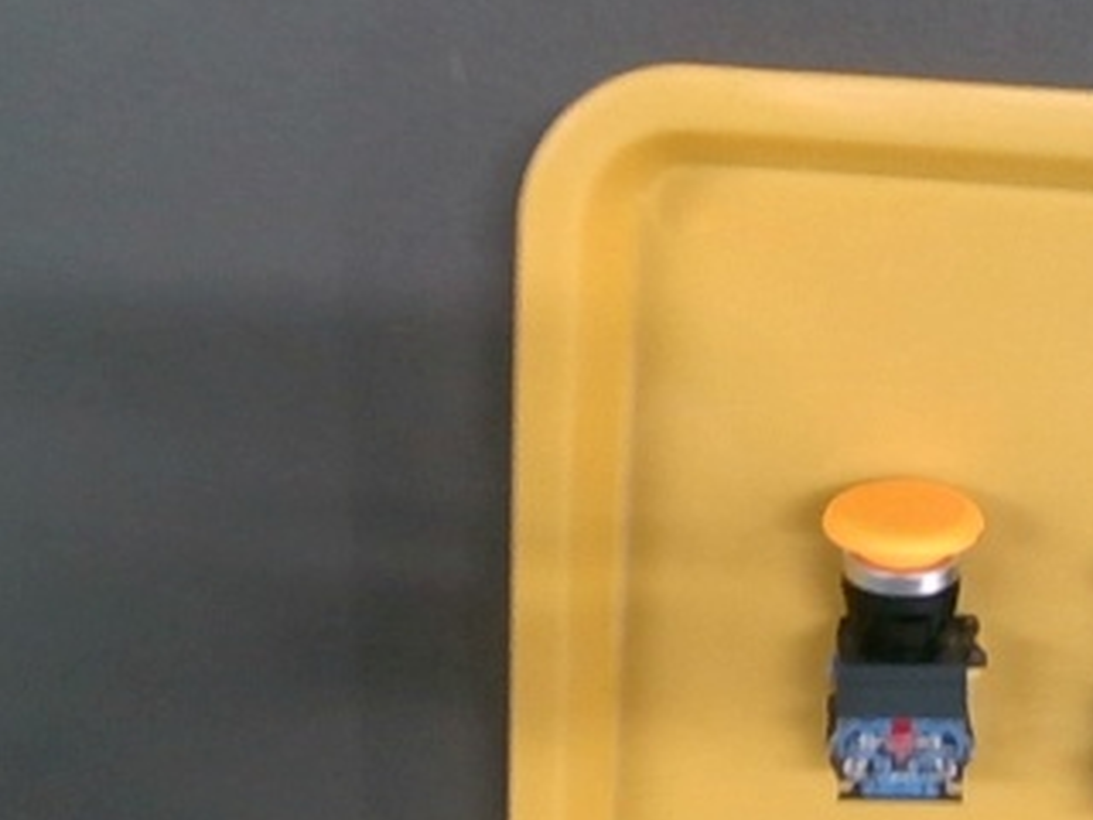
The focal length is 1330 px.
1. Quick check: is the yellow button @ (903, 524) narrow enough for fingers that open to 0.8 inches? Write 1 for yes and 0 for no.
0
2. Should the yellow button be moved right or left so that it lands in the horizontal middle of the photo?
left
